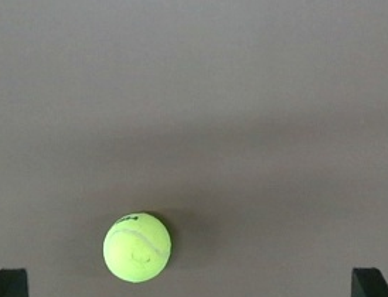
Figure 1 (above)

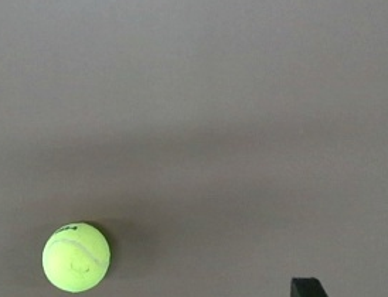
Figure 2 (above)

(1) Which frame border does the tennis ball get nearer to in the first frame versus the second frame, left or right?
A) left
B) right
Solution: B
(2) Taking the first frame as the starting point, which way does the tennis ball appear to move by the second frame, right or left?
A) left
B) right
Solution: A
